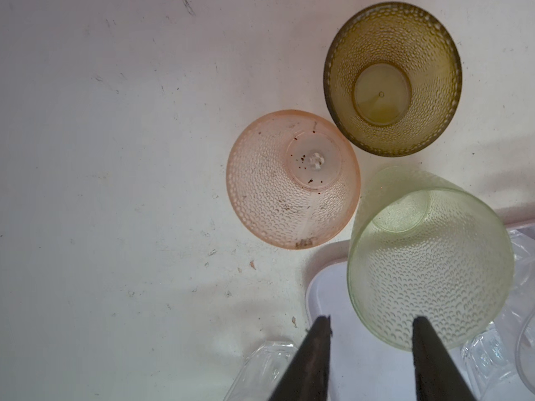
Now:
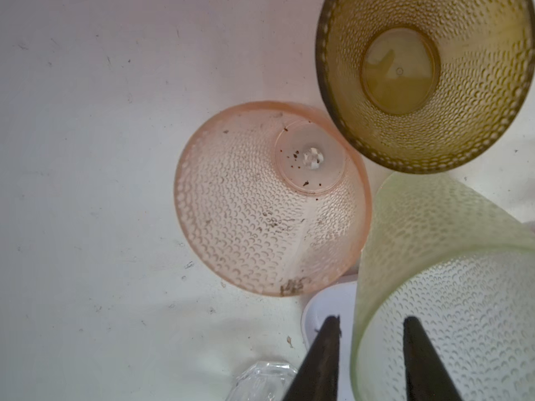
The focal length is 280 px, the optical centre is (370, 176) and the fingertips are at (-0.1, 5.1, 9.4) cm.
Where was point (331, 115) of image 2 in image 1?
[334, 119]
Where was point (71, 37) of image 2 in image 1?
[135, 72]
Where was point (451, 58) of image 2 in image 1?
[417, 84]
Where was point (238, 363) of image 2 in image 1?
[248, 344]
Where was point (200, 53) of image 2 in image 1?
[232, 82]
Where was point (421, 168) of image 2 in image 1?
[393, 153]
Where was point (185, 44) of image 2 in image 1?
[221, 76]
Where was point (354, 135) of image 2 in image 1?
[348, 132]
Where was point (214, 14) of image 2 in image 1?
[244, 54]
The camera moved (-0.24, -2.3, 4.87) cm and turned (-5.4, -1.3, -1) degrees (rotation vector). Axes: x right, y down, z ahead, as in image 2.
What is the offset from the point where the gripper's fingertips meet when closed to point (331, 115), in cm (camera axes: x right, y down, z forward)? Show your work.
In image 1: (334, 119)
Lens distortion: small, but non-square pixels can throw off triangulation
Estimated depth ≈ 9.7 cm
Right of the camera = (x − centre x) × depth / focal length = (331 − 370) × 9.7 / 280 = -1.4 cm
Down from the camera = (y − centre y) × depth / focal length = (115 − 176) × 9.7 / 280 = -2.1 cm
Offset = (right, down, depth) − fingertips = (-1.4, -2.1, 9.7) − (-0.1, 5.1, 9.4) = (-1.3, -7.2, 0.3) cm
If I closed now, would that point be between the fingertips? no
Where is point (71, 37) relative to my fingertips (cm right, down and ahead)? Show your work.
In image 1: (135, 72)
Lens distortion: small
Without the rotation = (135, 72) rotated by (5.4, 1.3, 1) degrees = (138, 39)
Shift in x = 138 − 71 = 67 px
Pixels from centre = 138 − 370 = -232 px
Depth = (focal length × move right − pixels from centre × move ahead) / shift = (280 × (-0.24) − (-232) × 4.87) / 67 = (-67.2 − (-1129.84)) / 67 = 1062.64 / 67 = 15.9 cm
Right of the camera ≈ -17.0 cm
Down from the camera ≈ -7.3 cm
Offset = (right, down, depth) − fingertips = (-17.0, -7.3, 15.9) − (-0.1, 5.1, 9.4) = (-16.9, -12.4, 6.5) cm
If I closed now, would that point be between the fingertips? no
